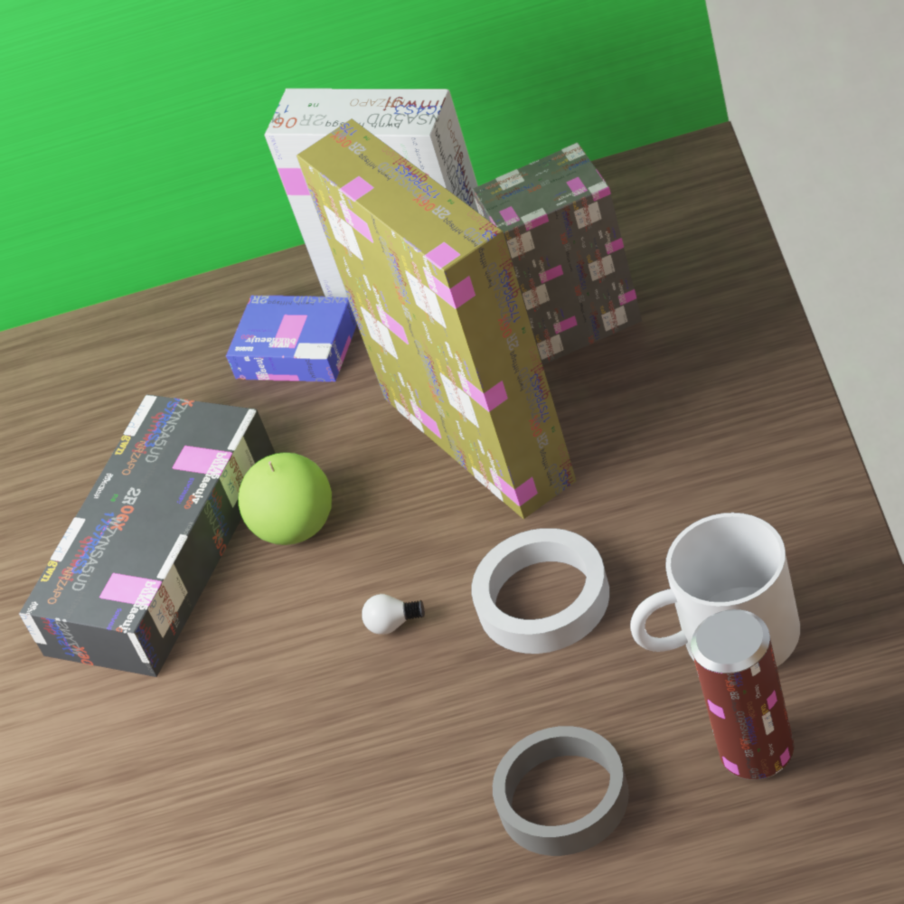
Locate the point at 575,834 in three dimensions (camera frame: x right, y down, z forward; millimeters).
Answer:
(85, 265, 1720)

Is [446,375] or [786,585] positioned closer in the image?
[786,585]

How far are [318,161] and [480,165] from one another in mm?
484

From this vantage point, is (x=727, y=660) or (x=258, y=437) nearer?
(x=727, y=660)

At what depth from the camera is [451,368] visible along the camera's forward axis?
187.7 centimetres

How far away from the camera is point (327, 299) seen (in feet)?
7.00

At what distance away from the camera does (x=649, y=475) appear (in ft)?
6.42

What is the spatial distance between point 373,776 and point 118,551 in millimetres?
291

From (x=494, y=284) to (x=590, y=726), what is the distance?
328 millimetres

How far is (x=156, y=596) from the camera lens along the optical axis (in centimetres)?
191.7

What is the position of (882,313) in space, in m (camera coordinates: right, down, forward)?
(0.548, -0.177, 3.163)

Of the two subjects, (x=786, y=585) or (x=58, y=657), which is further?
(x=58, y=657)

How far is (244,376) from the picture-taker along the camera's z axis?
2.13 meters

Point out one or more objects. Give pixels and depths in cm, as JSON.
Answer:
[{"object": "mug", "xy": [725, 575], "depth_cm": 184.4}, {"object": "box", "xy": [292, 338], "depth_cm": 211.2}]

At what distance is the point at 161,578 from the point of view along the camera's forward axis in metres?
1.92

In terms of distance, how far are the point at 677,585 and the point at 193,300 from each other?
0.64 m

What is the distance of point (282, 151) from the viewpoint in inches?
80.16

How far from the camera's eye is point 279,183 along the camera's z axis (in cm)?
231.2
